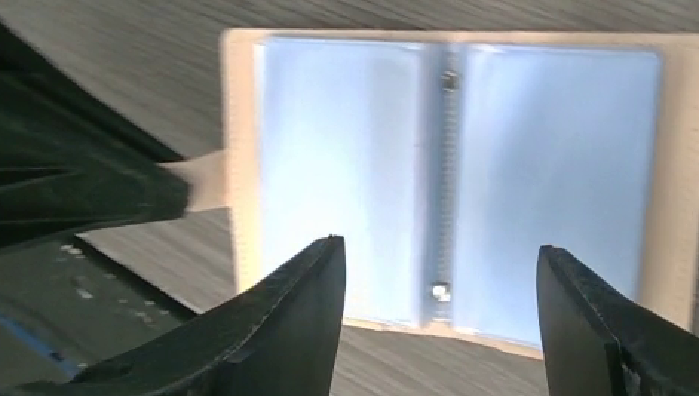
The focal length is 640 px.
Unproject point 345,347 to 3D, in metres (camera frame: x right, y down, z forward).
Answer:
(-0.001, 0.057, 0.250)

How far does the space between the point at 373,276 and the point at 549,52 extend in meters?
0.096

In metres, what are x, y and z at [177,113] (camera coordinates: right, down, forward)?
(-0.068, -0.034, 0.272)

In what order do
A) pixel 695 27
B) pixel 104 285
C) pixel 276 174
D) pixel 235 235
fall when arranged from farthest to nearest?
pixel 104 285, pixel 235 235, pixel 276 174, pixel 695 27

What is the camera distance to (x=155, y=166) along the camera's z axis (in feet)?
0.701

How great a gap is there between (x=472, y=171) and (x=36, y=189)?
129 millimetres

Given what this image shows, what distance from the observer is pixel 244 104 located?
0.242 m

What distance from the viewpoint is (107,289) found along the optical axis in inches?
12.36

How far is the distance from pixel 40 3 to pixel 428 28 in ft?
0.616

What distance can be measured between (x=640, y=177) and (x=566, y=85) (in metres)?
0.035

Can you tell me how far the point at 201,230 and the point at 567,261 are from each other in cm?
18.5

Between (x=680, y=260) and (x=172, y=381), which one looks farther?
(x=680, y=260)

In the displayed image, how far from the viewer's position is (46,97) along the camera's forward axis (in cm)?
19.7

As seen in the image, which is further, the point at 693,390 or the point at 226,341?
the point at 226,341

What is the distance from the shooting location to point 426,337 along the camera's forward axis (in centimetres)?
23.0

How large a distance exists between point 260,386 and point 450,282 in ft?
0.430

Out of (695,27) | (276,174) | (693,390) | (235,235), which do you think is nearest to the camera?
(693,390)

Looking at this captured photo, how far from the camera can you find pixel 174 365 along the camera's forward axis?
0.267 ft

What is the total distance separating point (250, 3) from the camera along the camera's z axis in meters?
0.244

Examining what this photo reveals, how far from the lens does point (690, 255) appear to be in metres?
0.177

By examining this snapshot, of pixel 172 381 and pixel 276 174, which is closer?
pixel 172 381

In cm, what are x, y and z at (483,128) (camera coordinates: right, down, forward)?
(4.2, -2.2, 19.7)

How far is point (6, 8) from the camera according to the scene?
0.314 metres
